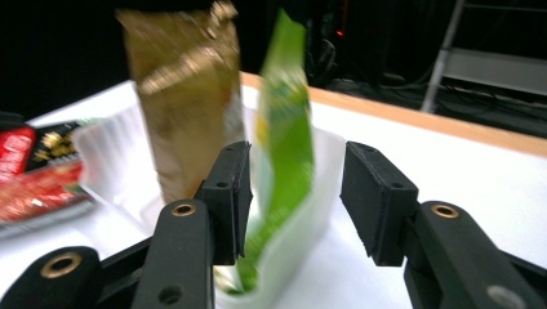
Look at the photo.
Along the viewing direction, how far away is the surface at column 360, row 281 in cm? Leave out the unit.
22.6
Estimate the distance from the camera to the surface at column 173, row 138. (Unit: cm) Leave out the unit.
19.1
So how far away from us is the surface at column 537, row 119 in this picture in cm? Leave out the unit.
152.9
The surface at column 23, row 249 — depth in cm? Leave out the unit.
27.3
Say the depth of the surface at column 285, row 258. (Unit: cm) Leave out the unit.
18.9
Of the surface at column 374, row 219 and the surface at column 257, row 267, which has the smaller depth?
surface at column 374, row 219
